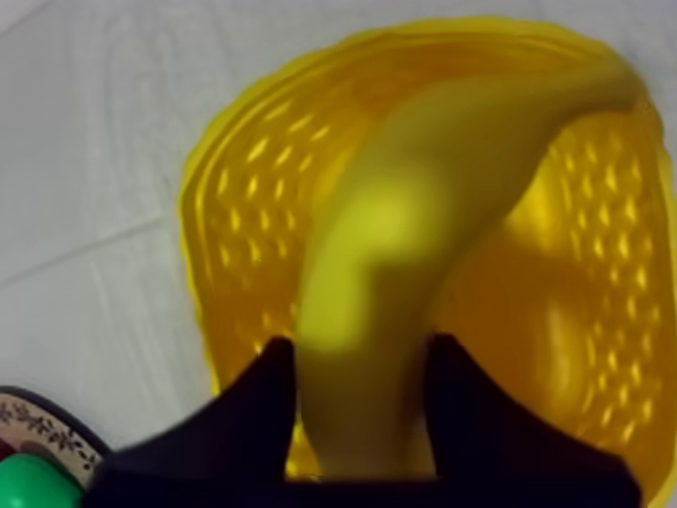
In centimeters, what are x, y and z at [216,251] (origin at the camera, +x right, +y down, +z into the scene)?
(-4.9, -0.1, 20.8)

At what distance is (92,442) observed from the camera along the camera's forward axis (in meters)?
0.334

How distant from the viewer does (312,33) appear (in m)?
0.290

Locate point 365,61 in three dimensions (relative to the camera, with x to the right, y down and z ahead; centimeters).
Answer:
(0.9, -7.1, 18.5)

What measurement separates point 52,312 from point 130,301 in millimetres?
78

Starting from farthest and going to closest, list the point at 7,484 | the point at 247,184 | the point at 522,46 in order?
the point at 7,484, the point at 247,184, the point at 522,46

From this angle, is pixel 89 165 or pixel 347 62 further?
pixel 89 165

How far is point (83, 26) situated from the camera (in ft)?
1.079

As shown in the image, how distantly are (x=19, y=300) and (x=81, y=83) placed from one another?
0.170 meters

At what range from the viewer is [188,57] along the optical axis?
1.012 ft

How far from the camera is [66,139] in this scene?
334 mm

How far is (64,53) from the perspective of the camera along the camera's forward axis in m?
0.334

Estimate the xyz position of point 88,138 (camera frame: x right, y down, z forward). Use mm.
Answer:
(-174, -79, 329)

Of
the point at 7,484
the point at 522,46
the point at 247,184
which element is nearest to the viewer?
the point at 522,46

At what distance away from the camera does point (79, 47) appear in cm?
33.0

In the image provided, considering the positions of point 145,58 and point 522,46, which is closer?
point 522,46

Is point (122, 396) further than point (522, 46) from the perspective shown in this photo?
Yes

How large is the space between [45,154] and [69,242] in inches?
2.76

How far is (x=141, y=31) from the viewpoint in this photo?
31.6 centimetres

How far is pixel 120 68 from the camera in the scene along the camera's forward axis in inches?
12.64

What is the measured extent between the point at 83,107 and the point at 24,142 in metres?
0.065

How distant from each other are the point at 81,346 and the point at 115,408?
0.163 feet

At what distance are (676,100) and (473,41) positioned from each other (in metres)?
0.157
